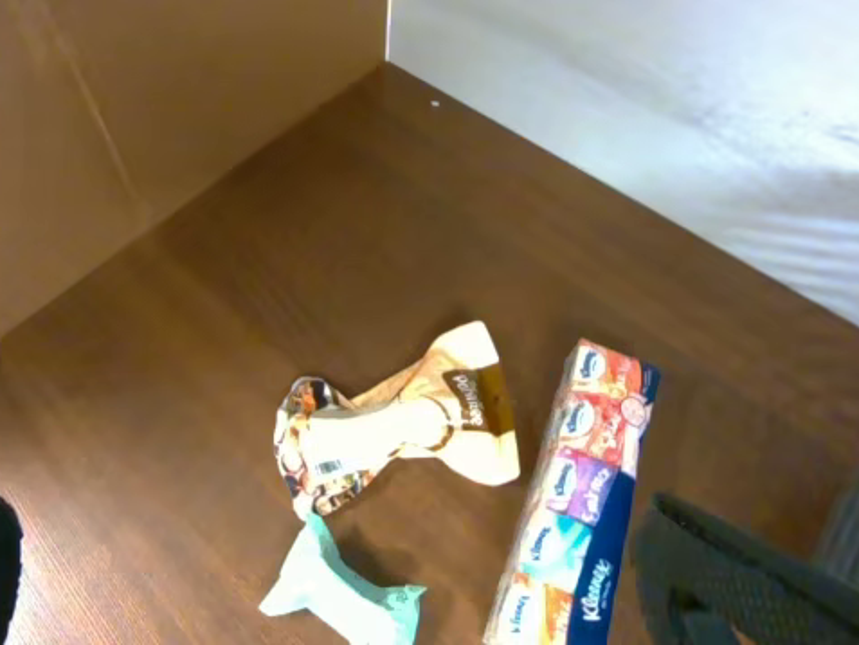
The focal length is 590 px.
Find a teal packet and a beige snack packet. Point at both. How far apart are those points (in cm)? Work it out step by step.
Teal packet: pixel (370, 611), depth: about 43.1 cm
Beige snack packet: pixel (433, 413), depth: about 51.8 cm
Difference in the image plane: about 14.6 cm
Depth difference = 51.8 - 43.1 = 8.7 cm
Distance = sqrt(difference in the image plane^2 + depth difference^2) = sqrt(14.6^2 + 8.7^2) = 17.0 cm
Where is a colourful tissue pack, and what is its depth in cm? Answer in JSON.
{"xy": [560, 575], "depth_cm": 43.2}
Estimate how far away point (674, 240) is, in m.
0.65
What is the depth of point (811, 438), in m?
0.53
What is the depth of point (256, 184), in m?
0.72
